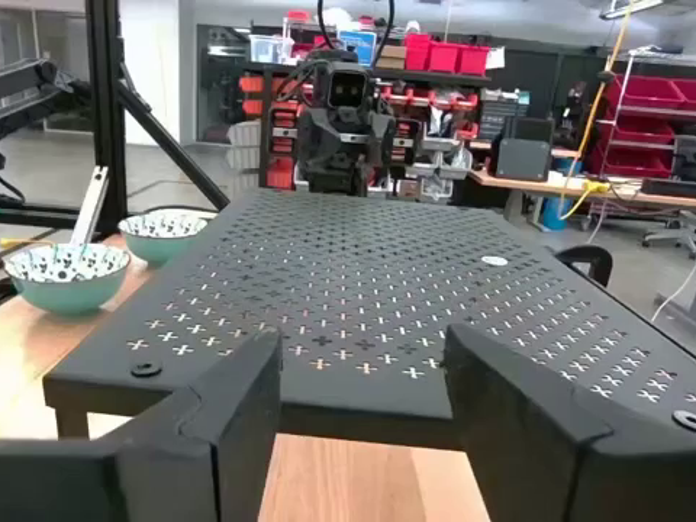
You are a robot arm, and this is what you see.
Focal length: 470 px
- The patterned bowl at (48, 282) would vanish from the frame earliest under a pan in which direction, left or right?
- right
- Would the patterned bowl at (48, 282) be in the half of this photo touching the neighbouring image if the neighbour went on the right?
- no
